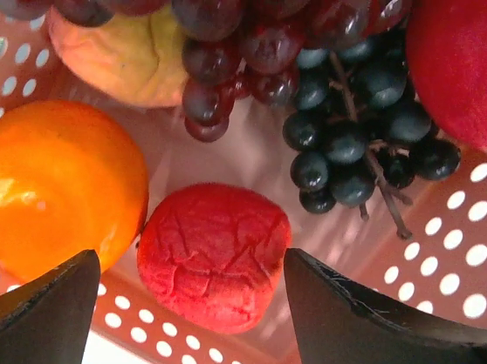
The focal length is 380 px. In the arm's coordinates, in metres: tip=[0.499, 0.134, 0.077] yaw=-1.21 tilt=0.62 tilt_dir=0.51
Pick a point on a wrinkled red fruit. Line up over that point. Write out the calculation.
Wrinkled red fruit: pixel (216, 237)
Going straight down, the gripper lands at: (190, 257)
Gap right in the picture ≈ 0.010 m
Gap up in the picture ≈ 0.008 m
Picture right, in the arm's axes = (cos(yaw), sin(yaw)) = (cos(-1.21), sin(-1.21)) = (0.353, -0.936)
Picture up, in the arm's axes = (-sin(yaw), cos(yaw)) = (0.936, 0.353)
Move = gap right · picture right + gap up · picture up = 0.010 · (0.353, -0.936) + 0.008 · (0.936, 0.353) = (0.011, -0.007) m
New position = tip + move = (0.499, 0.134) + (0.011, -0.007) = (0.510, 0.127) m
Distance to move = √(0.011² + (-0.007)²) = 0.013 m
Lined up already (within 0.02 m)? 0.013 < 0.02, so yes
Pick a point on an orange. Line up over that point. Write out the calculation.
Orange: pixel (57, 173)
Going straight down, the gripper lands at: (190, 257)
Gap right in the picture ≈ -0.047 m
Gap up in the picture ≈ 0.035 m
Picture right, in the arm's axes = (cos(yaw), sin(yaw)) = (cos(-1.21), sin(-1.21)) = (0.353, -0.936)
Picture up, in the arm's axes = (-sin(yaw), cos(yaw)) = (0.936, 0.353)
Move = gap right · picture right + gap up · picture up = -0.047 · (0.353, -0.936) + 0.035 · (0.936, 0.353) = (0.016, 0.056) m
New position = tip + move = (0.499, 0.134) + (0.016, 0.056) = (0.515, 0.190) m
Distance to move = √(0.016² + 0.056²) = 0.058 m
Lined up already (within 0.02 m)? 0.058 ≥ 0.02, so no
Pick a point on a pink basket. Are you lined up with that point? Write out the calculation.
Pink basket: pixel (476, 269)
Going straight down, the gripper lands at: (190, 257)
Gap right in the picture ≈ 0.108 m
Gap up in the picture ≈ -0.001 m
Picture right, in the arm's axes = (cos(yaw), sin(yaw)) = (cos(-1.21), sin(-1.21)) = (0.353, -0.936)
Picture up, in the arm's axes = (-sin(yaw), cos(yaw)) = (0.936, 0.353)
Move = gap right · picture right + gap up · picture up = 0.108 · (0.353, -0.936) + (-0.001) · (0.936, 0.353) = (0.037, -0.101) m
New position = tip + move = (0.499, 0.134) + (0.037, -0.101) = (0.536, 0.033) m
Distance to move = √(0.037² + (-0.101)²) = 0.108 m
Lined up (within 0.02 m)? 0.108 ≥ 0.02, so no
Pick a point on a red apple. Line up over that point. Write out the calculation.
Red apple: pixel (483, 47)
Going straight down, the gripper lands at: (190, 257)
Gap right in the picture ≈ 0.087 m
Gap up in the picture ≈ 0.074 m
Picture right, in the arm's axes = (cos(yaw), sin(yaw)) = (cos(-1.21), sin(-1.21)) = (0.353, -0.936)
Picture up, in the arm's axes = (-sin(yaw), cos(yaw)) = (0.936, 0.353)
Move = gap right · picture right + gap up · picture up = 0.087 · (0.353, -0.936) + 0.074 · (0.936, 0.353) = (0.100, -0.055) m
New position = tip + move = (0.499, 0.134) + (0.100, -0.055) = (0.599, 0.079) m
Distance to move = √(0.100² + (-0.055)²) = 0.114 m
Lined up already (within 0.02 m)? 0.114 ≥ 0.02, so no
